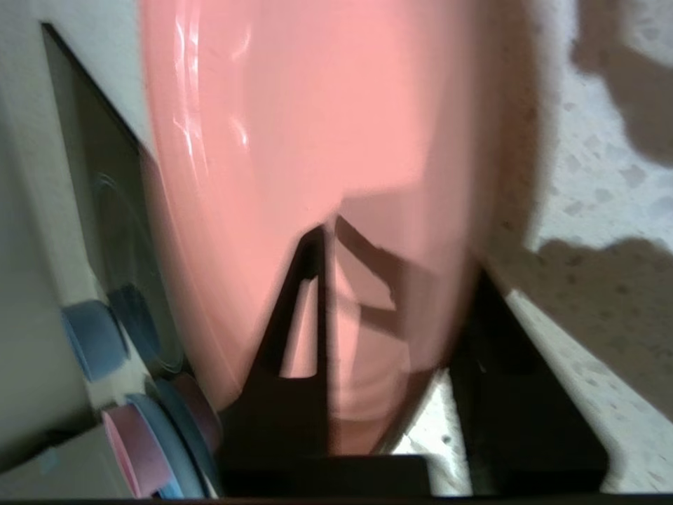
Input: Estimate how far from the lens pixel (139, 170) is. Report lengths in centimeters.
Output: 34.8 centimeters.
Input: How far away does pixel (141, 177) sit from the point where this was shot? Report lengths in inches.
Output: 13.6 inches.
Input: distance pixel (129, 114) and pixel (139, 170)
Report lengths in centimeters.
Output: 4.1 centimeters.
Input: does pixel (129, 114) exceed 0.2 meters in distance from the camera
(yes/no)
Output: Yes.
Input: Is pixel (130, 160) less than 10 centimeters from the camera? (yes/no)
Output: No.
